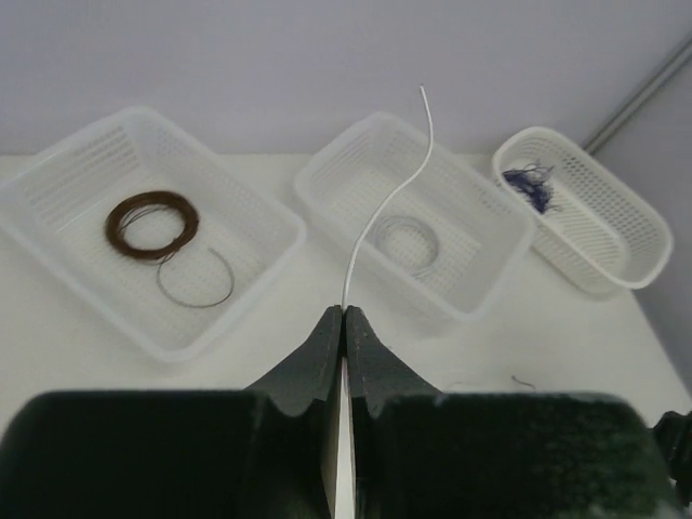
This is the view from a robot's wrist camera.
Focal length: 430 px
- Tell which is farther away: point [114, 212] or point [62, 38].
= point [114, 212]
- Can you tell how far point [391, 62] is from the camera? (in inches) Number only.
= 26.2
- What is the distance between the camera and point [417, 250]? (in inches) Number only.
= 29.4
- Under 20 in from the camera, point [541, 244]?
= Nope.
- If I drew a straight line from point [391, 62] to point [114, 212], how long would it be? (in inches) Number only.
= 19.6
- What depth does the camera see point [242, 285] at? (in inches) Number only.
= 25.7
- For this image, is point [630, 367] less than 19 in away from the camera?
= Nope.
